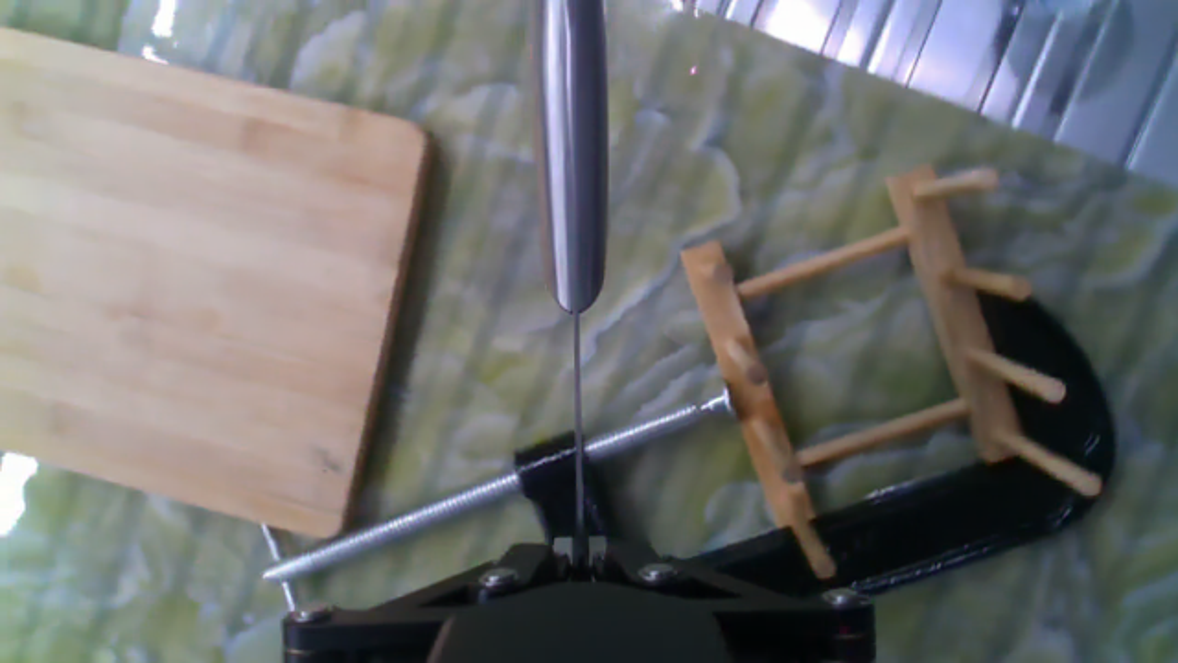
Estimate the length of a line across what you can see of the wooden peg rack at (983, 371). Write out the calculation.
Physical size: about 13.4 cm
Opposite edges: (740, 421), (991, 337)
Size in pixels = sqrt((991 - 740)^2 + (421 - 337)^2) = 265 px
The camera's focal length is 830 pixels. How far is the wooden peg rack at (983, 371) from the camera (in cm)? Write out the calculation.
Distance from the camera = focal length * physical size / size in pixels = 830 * 13.4 / 265 = 42.0 cm
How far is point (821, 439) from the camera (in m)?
0.452
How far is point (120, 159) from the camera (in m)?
0.464
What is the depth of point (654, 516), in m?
0.465
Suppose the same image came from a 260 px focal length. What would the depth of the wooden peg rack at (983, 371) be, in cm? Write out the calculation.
Distance from the camera = focal length * physical size / size in pixels = 260 * 13.4 / 265 = 13.1 cm
